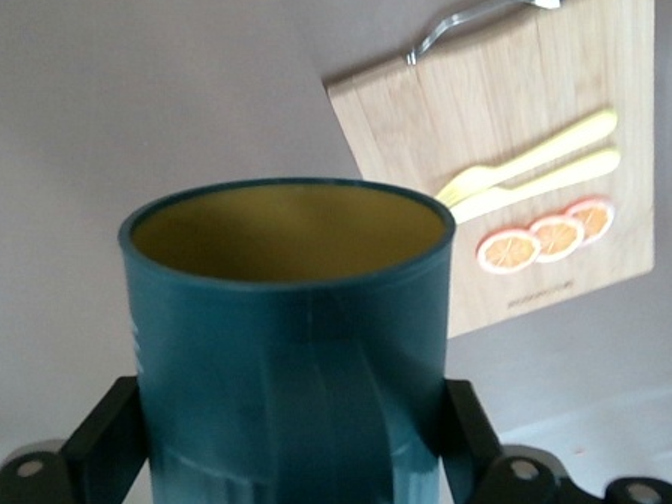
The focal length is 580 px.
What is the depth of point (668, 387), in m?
0.79
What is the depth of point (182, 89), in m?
0.42
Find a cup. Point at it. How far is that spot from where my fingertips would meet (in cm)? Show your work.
Where the fingertips would meet: pixel (293, 419), depth ≈ 16.4 cm
Cup: pixel (291, 359), depth ≈ 10.5 cm
Ahead = object depth - fingertip depth = 10.5 - 16.4 = -5.9 cm
Right of the fingertips ≈ 0.3 cm
Down from the fingertips ≈ -3.3 cm
Total distance = sqrt(ahead^2 + right^2 + down^2) = sqrt((-5.9)^2 + 0.3^2 + (-3.3)^2) = 6.8 cm
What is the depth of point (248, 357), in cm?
10.5
